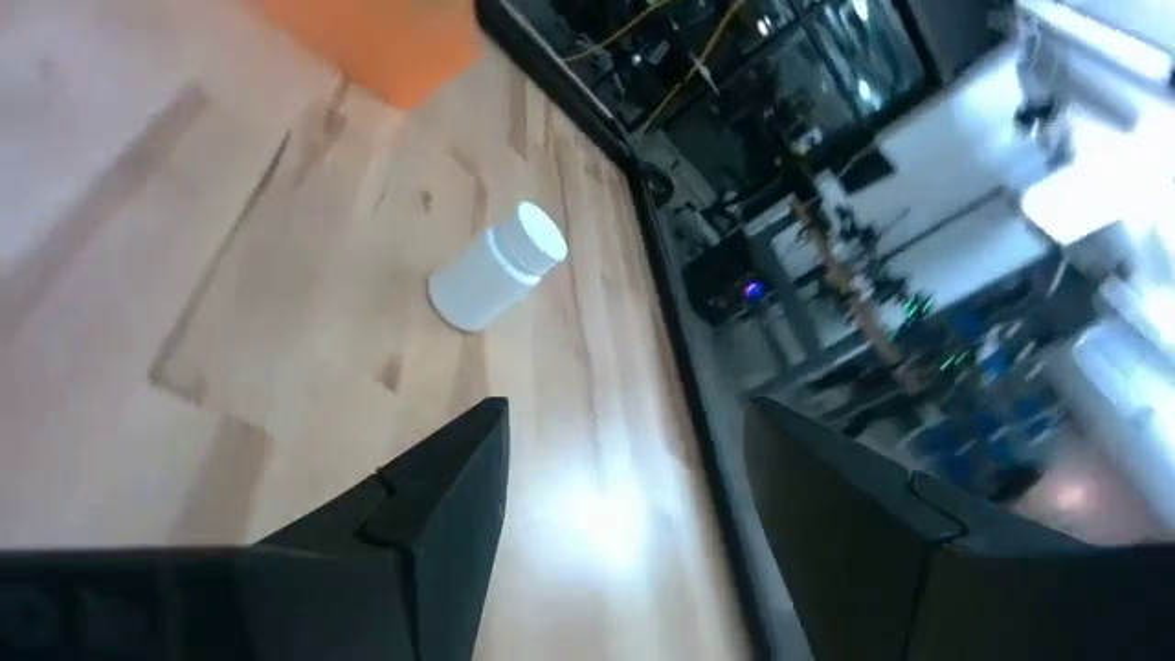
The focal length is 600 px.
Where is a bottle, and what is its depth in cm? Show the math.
Location: (491, 276)
Endpoints: (441, 317), (553, 222)
Size in the image = √((553 - 441)² + (317 - 222)²) = 147 px
Actual size ≈ 7.8 cm
Depth = focal length · actual size / size in the image = 600 · 7.8 / 147 = 31.8 cm
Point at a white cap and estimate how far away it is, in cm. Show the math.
Location: (527, 237)
Endpoints: (510, 219), (552, 264)
Size in the image = √((552 - 510)² + (264 - 219)²) = 62 px
Actual size ≈ 3.1 cm
Depth = focal length · actual size / size in the image = 600 · 3.1 / 62 = 30.0 cm
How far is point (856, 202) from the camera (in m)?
3.942
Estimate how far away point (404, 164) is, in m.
0.376
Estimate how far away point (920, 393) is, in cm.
340.2
